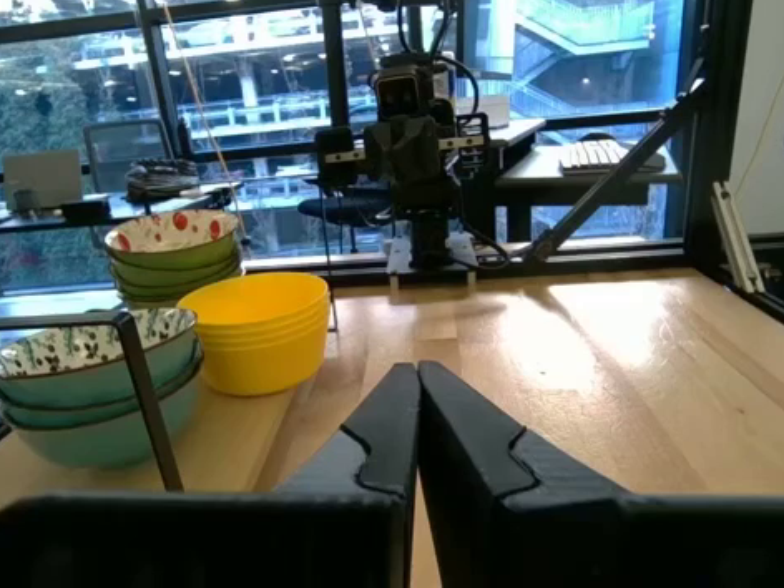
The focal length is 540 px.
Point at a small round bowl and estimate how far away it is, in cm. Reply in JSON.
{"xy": [166, 231], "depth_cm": 51.9}
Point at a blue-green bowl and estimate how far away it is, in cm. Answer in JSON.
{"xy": [62, 386], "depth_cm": 27.0}
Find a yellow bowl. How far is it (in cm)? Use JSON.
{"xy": [258, 299], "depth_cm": 45.6}
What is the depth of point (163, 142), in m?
3.211
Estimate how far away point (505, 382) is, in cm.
48.6
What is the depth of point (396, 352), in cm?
56.5
